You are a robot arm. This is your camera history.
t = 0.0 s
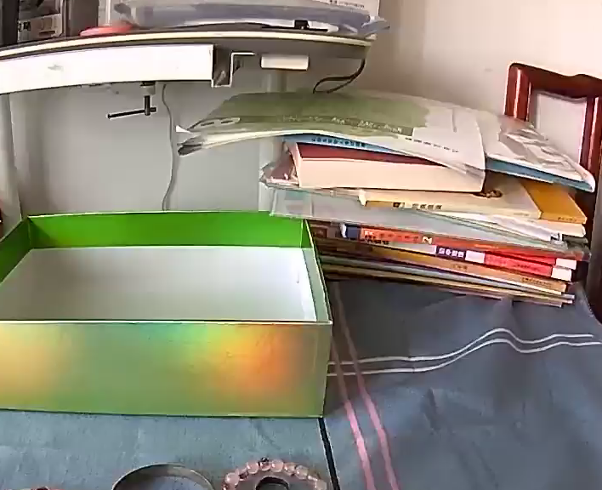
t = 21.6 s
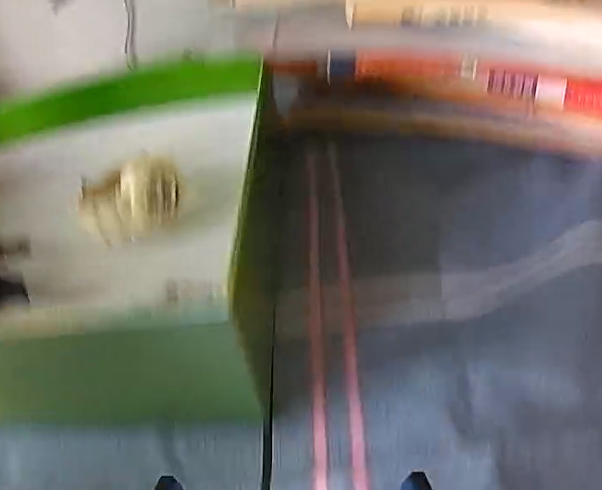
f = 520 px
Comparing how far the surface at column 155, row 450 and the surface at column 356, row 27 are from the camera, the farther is the surface at column 356, row 27.
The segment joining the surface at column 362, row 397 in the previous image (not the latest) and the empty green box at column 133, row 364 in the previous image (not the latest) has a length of 6in.
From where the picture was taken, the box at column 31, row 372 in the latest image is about 7in away.
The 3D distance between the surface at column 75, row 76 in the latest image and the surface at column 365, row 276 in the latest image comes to 18in.
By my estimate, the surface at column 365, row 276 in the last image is 10in from the camera.
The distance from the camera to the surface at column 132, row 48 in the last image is 20in.
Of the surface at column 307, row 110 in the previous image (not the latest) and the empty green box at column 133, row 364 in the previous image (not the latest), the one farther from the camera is the surface at column 307, row 110 in the previous image (not the latest).
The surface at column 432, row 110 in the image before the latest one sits 21in from the camera.
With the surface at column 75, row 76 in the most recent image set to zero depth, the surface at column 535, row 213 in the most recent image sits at -11in.
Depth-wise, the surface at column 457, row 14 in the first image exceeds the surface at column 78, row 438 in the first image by 14in.
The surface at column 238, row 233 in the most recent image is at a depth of 7in.
